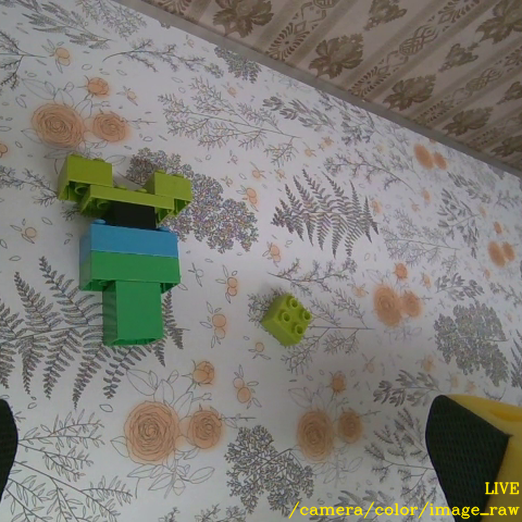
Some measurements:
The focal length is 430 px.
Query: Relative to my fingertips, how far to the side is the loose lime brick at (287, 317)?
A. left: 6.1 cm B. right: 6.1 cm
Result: B
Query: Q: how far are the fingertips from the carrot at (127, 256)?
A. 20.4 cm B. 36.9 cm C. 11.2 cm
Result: A
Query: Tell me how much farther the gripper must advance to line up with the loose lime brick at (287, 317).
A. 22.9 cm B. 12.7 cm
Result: A
